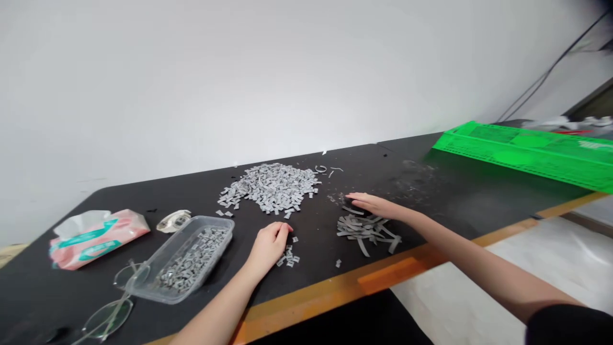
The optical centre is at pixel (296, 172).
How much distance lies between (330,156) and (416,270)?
528 mm

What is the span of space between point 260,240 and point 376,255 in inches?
9.67

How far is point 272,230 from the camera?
1.037 ft

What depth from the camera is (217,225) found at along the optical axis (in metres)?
0.38

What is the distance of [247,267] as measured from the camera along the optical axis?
26.9 cm

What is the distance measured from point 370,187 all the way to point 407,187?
0.12 m

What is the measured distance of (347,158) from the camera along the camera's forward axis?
2.166ft

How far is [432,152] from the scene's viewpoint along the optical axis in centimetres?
71.9

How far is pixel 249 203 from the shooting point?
46.0 cm

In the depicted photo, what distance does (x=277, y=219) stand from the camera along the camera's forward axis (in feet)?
1.34

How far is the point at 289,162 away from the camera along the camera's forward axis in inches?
25.61

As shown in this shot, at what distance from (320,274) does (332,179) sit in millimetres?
347

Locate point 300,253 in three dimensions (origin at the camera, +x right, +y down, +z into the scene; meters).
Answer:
(0.008, 0.233, 0.324)

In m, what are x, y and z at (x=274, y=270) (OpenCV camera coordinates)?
(-0.044, 0.259, 0.298)

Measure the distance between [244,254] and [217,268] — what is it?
5.9cm

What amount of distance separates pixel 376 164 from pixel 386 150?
0.636ft

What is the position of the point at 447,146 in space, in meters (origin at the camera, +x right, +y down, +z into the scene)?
(0.709, -0.159, 0.703)

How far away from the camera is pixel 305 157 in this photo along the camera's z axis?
677 millimetres
